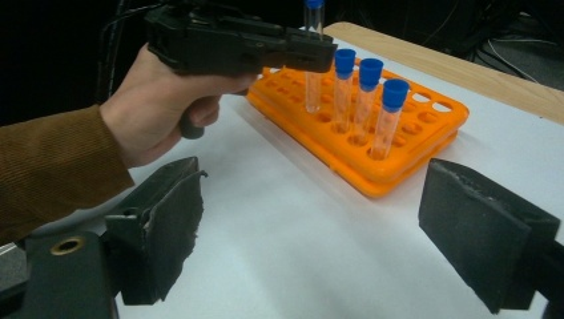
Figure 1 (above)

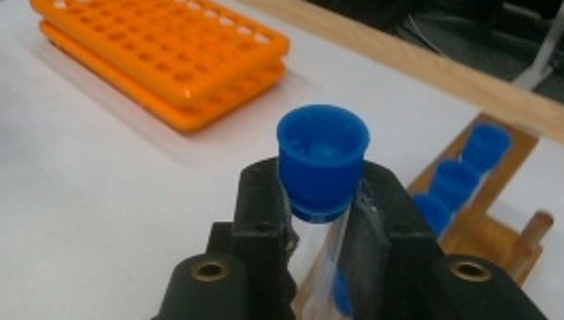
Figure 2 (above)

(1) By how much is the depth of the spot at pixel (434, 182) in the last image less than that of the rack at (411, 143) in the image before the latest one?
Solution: 0.071 m.
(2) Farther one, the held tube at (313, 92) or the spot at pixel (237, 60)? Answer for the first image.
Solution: The held tube at (313, 92).
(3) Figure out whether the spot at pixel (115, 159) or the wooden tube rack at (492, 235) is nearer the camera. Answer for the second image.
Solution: The wooden tube rack at (492, 235).
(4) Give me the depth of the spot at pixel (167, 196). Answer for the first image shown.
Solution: 0.073 m.
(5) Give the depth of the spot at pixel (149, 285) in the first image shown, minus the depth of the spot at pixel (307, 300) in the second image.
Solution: -0.021 m.
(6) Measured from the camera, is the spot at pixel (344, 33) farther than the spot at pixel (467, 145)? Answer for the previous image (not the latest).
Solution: Yes.
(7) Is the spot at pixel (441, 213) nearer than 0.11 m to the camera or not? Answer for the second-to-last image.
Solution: Yes.
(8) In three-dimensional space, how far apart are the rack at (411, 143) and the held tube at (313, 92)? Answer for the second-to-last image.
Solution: 0.100 m.
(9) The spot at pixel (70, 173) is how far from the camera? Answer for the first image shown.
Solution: 0.214 m.
